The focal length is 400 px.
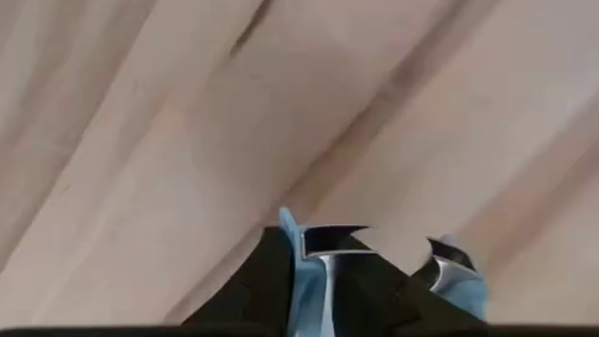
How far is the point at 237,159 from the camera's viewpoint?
0.118 m

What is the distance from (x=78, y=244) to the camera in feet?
0.403

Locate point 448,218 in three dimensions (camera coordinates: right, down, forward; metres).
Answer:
(0.049, 0.017, 0.136)

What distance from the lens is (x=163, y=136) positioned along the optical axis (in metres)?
0.113

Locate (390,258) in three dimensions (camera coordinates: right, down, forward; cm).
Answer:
(3.1, 3.1, 13.9)

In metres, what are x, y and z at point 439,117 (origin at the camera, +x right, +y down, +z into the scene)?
(0.041, -0.015, 0.121)

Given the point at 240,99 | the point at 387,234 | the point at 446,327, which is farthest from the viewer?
the point at 387,234

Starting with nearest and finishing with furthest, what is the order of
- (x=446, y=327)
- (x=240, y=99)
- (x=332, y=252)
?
(x=446, y=327) → (x=332, y=252) → (x=240, y=99)

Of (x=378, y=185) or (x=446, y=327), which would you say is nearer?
(x=446, y=327)

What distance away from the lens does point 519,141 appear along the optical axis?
127mm

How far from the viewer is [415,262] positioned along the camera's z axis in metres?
0.141

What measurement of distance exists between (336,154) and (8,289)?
0.386 feet

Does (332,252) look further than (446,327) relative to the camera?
Yes

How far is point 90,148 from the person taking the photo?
111 millimetres

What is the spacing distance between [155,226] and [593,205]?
0.146 meters

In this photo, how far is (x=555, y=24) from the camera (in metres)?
0.114

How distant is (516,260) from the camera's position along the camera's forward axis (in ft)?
0.480

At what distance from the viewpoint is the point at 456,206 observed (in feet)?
0.440

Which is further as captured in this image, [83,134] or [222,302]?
[83,134]

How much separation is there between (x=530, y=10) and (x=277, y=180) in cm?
8.3

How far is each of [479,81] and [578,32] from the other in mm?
29

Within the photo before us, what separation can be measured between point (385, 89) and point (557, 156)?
62 mm
